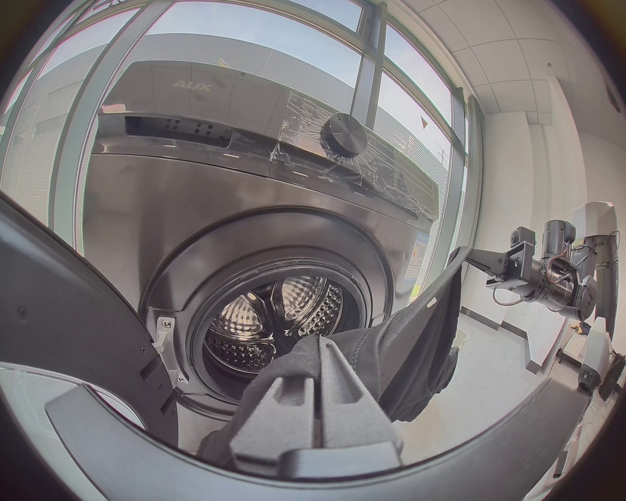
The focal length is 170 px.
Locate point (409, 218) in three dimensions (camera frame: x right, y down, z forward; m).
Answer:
(0.179, -0.059, 0.288)

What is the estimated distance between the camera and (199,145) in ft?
0.43

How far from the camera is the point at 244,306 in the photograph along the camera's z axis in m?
0.51

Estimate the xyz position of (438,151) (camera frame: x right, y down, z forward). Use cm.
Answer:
(130.8, -103.0, 135.6)

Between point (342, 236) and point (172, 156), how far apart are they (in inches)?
8.96

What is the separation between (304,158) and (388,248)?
0.20 metres

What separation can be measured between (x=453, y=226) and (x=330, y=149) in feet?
7.07

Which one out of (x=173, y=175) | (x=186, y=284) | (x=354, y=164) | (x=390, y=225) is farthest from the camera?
(x=390, y=225)

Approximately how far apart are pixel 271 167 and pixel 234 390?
37.4 cm

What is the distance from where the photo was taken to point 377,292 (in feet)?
1.03

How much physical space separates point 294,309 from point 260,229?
0.48m

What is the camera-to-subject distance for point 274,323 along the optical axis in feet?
1.87

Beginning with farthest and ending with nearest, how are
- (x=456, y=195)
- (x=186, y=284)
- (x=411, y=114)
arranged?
(x=456, y=195) → (x=411, y=114) → (x=186, y=284)

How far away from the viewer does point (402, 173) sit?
0.26m

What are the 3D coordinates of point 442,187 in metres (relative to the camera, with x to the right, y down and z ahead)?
(1.383, -0.678, 1.472)

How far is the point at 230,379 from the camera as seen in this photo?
0.859 ft

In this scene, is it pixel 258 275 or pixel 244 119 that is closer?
pixel 244 119

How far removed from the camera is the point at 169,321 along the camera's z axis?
16.2cm

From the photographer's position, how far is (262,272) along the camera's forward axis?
0.656ft

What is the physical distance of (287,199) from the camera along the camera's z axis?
184 mm

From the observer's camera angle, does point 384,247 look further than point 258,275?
Yes

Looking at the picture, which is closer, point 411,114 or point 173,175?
point 173,175

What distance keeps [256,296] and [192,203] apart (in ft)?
1.39
